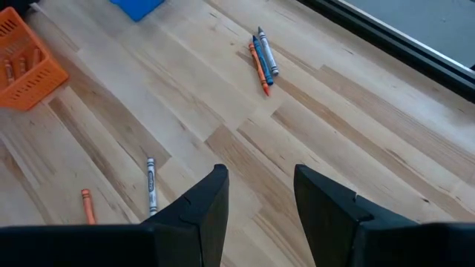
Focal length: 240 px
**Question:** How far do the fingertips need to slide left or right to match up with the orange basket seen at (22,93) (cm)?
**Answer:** left: 35.1 centimetres

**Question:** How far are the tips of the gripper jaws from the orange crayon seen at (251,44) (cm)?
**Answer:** 30.7 centimetres

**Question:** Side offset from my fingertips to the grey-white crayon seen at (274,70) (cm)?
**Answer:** right: 3.7 centimetres

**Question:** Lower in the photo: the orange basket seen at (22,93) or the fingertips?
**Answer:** the fingertips

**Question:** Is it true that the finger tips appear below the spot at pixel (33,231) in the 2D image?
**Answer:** no

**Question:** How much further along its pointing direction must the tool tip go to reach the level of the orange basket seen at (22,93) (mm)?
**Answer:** 269 millimetres

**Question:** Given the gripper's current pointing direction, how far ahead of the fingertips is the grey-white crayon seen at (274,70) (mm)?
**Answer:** 267 millimetres

